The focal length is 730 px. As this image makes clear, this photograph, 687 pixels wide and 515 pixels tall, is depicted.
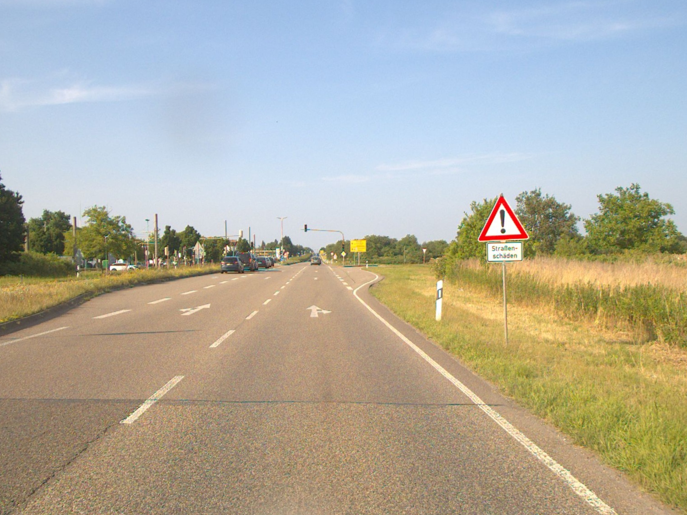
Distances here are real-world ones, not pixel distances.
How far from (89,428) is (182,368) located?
11.3ft

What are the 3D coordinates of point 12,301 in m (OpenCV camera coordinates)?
(-8.03, 1.02, 17.57)

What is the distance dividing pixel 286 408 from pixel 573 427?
2.69 m

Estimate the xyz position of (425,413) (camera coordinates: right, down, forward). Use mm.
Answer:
(811, 1478, 7307)

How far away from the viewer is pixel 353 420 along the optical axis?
22.5ft

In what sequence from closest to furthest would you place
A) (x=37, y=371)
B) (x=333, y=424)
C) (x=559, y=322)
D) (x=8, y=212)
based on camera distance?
1. (x=333, y=424)
2. (x=37, y=371)
3. (x=559, y=322)
4. (x=8, y=212)

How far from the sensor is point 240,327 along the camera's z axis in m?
15.7

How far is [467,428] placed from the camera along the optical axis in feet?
21.9

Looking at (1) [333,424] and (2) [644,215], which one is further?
(2) [644,215]

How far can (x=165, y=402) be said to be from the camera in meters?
7.44

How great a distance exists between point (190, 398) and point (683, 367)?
7.52 meters

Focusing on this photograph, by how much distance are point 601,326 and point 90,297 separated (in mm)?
17228

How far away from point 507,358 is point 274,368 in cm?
319

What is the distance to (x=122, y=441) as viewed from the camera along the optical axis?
5.88m

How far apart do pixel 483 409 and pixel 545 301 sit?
1609 centimetres

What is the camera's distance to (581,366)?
10.0 metres

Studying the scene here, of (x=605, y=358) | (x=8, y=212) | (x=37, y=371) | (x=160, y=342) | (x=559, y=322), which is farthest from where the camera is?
(x=8, y=212)

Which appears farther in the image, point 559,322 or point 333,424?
point 559,322

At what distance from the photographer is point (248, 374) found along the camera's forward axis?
31.2 ft

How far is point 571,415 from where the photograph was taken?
271 inches

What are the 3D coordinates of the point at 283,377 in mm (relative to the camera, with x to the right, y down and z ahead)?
(-770, 1454, 9322)

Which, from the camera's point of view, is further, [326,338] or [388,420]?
[326,338]

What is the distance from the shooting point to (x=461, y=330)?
14256 millimetres
